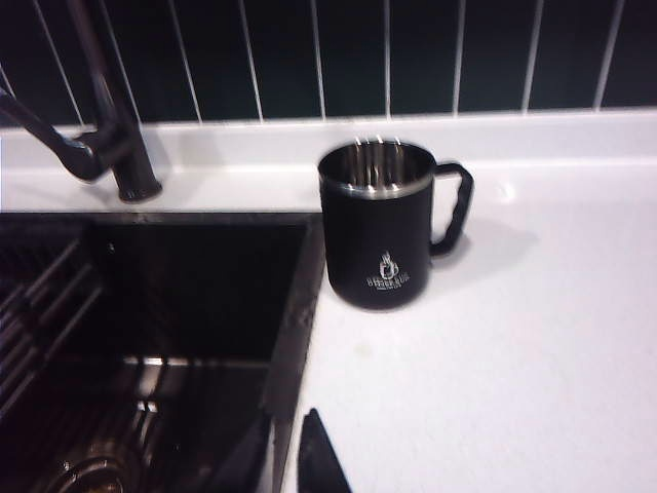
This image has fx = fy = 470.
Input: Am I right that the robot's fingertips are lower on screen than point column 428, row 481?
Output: No.
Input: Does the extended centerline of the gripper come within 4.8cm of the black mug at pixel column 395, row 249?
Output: No.
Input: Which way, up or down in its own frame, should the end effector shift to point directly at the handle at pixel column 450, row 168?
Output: Down.
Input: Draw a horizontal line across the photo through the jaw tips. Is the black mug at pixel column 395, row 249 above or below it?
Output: Above.
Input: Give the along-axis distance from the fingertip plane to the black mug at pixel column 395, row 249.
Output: Around 21.7cm.
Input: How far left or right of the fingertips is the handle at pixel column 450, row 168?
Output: Right: 8.9cm.
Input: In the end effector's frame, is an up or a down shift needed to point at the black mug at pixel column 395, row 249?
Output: Down.
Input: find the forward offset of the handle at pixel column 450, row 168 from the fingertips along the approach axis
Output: Around 26.2cm.
